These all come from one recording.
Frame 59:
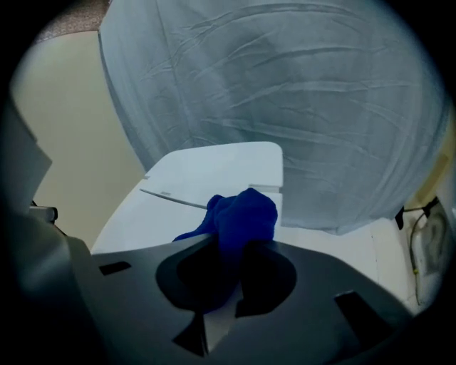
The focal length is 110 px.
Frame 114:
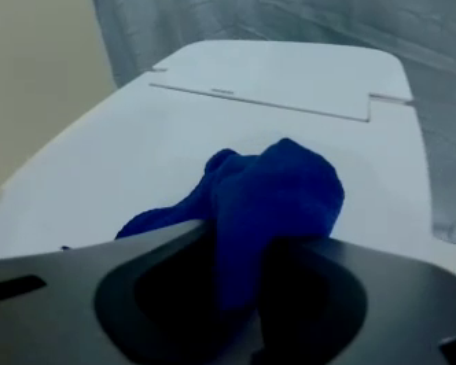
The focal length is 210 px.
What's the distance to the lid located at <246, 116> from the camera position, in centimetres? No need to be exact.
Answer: 21cm
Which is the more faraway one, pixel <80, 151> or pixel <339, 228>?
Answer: Pixel <80, 151>
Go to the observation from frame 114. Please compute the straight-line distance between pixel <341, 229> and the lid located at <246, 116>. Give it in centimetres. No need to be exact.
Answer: 14cm
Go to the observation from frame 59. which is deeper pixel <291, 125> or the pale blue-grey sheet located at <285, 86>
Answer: Pixel <291, 125>
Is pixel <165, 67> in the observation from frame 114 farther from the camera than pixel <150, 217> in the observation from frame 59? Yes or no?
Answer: Yes
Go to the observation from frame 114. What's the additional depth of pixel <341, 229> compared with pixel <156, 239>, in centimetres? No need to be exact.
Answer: 4cm
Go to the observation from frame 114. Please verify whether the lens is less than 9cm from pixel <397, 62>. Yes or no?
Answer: No
